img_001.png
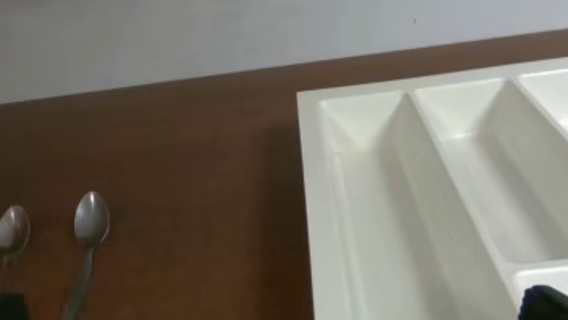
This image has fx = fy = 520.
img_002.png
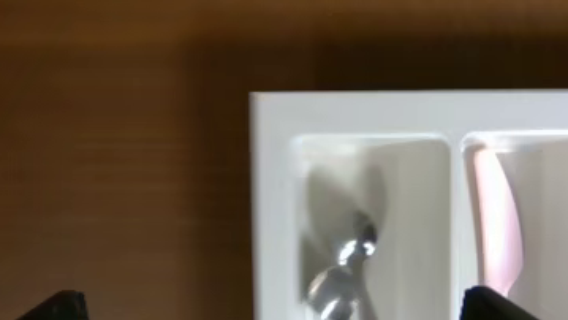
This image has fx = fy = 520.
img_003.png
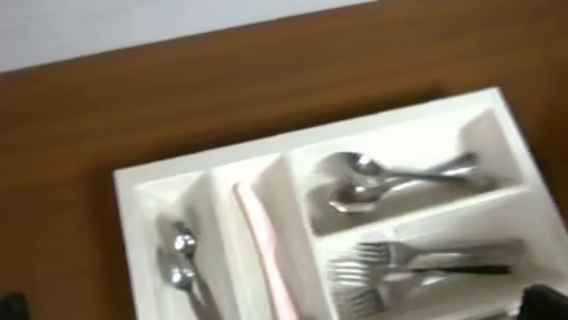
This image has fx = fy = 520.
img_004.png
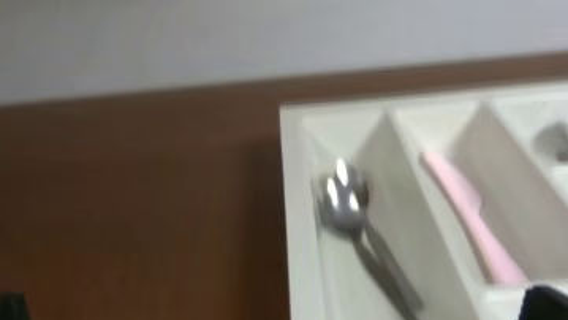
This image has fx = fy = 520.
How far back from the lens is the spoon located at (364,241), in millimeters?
372 millimeters.
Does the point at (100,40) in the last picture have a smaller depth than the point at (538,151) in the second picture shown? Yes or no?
No.
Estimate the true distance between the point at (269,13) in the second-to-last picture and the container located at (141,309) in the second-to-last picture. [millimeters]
387 millimeters.
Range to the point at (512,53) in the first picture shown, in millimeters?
572 millimeters.
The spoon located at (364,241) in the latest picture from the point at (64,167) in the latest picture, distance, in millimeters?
308 millimeters.
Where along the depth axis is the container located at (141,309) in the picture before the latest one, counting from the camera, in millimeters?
479 millimeters.
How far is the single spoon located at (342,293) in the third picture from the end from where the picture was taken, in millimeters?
292 millimeters.
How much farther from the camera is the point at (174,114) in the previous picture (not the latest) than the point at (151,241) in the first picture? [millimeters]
219 millimeters.
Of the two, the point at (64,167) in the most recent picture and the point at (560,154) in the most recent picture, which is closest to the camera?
The point at (560,154) in the most recent picture.
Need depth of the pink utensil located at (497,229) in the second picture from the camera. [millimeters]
290 millimeters.
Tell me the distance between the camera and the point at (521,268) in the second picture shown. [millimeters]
293 millimeters.
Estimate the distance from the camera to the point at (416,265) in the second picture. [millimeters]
279 millimeters.
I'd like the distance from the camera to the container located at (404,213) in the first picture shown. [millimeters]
377 millimeters.
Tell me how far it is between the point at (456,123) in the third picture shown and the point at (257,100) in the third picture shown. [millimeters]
235 millimeters.
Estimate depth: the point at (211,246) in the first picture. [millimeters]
375 millimeters.
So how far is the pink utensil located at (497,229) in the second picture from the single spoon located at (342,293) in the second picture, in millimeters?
94 millimeters.
